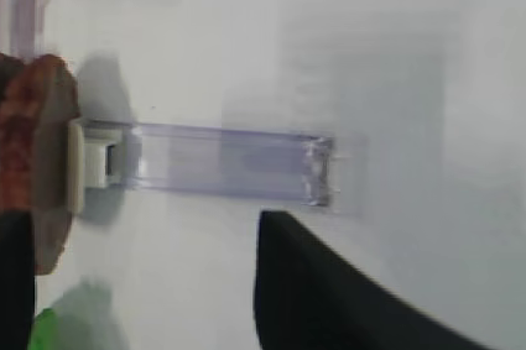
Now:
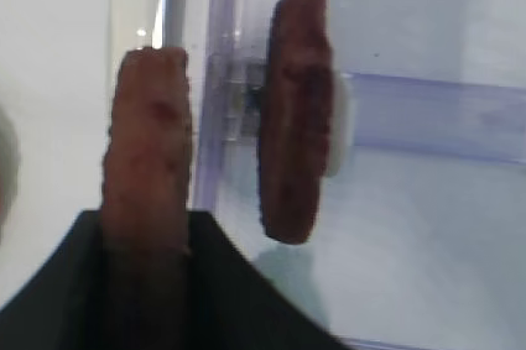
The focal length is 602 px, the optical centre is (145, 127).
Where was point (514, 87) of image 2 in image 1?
[273, 134]
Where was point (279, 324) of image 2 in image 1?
on the gripper
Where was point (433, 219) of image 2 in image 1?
[216, 256]
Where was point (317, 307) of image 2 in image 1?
[121, 344]
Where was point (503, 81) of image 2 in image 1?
[263, 128]
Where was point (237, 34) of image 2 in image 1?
hidden
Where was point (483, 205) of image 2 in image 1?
[258, 242]
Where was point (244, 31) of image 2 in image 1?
hidden
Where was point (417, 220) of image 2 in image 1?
[202, 257]
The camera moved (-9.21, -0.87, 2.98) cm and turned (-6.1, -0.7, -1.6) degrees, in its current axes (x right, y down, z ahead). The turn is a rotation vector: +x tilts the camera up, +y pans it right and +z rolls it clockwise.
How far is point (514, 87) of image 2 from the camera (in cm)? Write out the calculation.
Same point in image 1: (273, 134)
Lens distortion: small
Without the rotation = (273, 134) rotated by (6.1, 0.7, 1.6) degrees = (282, 73)
Disparity in x = 282 - 514 = -232 px
Pixels from centre = 282 - 145 = 137 px
Depth = (focal length × move right - pixels from centre × move ahead) / disparity = (602 × (-9.21) - 137 × 2.98) / (-232) = (-5544.42 - 408.26) / (-232) = -5952.68 / (-232) = 25.7 cm
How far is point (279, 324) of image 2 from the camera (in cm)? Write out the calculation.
Same point in image 1: it moves with the camera, so can't triangulate
Depth ≈ 7.7 cm
